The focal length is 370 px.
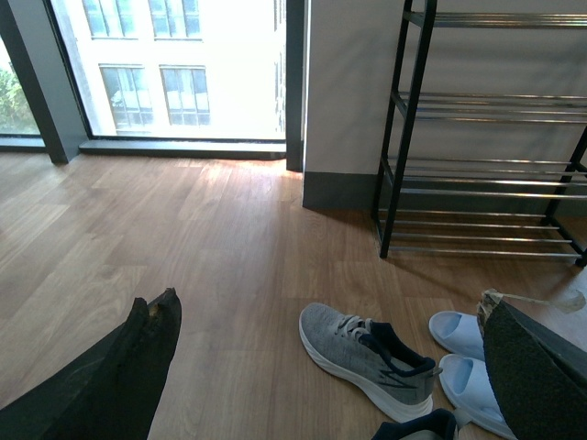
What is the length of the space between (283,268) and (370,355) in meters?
0.336

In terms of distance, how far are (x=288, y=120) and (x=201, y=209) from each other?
0.431 metres

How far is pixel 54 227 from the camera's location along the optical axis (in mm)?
1012

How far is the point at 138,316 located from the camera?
0.080 meters

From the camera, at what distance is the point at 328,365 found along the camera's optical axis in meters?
0.643

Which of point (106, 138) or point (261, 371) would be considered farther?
point (106, 138)

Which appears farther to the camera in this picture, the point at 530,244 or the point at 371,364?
the point at 530,244

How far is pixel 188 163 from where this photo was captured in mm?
1386

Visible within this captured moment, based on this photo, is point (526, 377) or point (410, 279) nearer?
point (526, 377)

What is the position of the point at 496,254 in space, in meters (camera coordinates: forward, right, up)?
(0.913, 0.511, -0.073)

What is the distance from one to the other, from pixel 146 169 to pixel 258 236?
622mm

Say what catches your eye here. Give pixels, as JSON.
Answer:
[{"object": "tall window", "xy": [184, 64]}]

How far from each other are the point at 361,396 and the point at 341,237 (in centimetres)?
44.2

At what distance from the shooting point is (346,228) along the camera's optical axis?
100.9 centimetres

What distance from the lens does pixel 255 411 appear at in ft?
1.933

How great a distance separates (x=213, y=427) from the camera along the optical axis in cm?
56.6

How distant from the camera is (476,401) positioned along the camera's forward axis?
580mm

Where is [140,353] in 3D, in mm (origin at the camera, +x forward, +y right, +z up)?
(78, -33, -28)
